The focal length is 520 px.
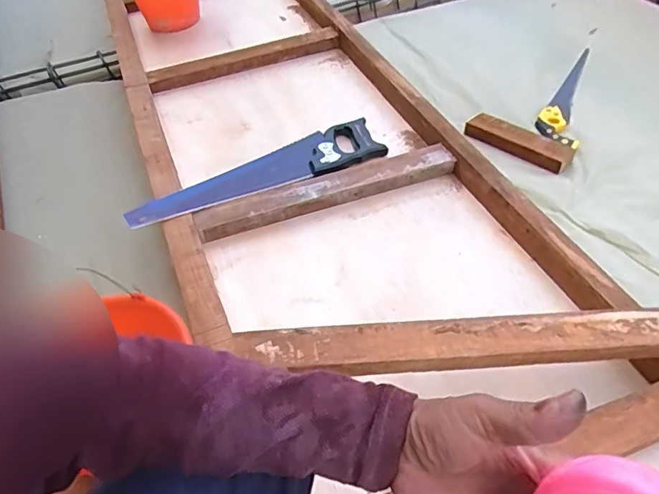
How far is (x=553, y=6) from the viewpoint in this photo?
5.398ft

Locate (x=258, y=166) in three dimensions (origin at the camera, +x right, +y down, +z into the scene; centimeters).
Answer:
(-14.1, -16.0, 101.1)

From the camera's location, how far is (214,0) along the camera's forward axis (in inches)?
63.72

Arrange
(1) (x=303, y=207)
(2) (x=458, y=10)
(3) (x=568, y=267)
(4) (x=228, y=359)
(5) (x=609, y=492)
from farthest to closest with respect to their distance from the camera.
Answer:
1. (2) (x=458, y=10)
2. (1) (x=303, y=207)
3. (3) (x=568, y=267)
4. (4) (x=228, y=359)
5. (5) (x=609, y=492)

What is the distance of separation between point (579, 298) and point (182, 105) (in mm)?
925

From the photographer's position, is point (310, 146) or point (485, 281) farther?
point (310, 146)

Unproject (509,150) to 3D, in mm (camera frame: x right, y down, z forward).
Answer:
(379, -208, 1133)

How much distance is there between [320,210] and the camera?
37.82 inches

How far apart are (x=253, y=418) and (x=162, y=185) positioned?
0.727 meters

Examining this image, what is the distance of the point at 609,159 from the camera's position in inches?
44.02

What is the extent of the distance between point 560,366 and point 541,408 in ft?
1.525

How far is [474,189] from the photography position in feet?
3.207

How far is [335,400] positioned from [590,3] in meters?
1.734

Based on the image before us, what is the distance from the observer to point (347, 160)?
1.047 metres

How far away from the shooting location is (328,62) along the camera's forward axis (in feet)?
4.367

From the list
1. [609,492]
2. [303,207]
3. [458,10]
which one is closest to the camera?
[609,492]

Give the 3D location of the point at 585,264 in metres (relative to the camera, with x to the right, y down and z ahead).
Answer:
(0.382, 0.025, 0.823)

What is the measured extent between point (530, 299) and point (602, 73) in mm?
818

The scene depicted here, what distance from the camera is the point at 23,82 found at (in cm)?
137.9

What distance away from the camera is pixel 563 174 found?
109.0cm

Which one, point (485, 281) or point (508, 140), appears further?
point (508, 140)

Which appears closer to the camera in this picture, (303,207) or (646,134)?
(303,207)

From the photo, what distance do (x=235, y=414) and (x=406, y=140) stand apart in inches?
34.82
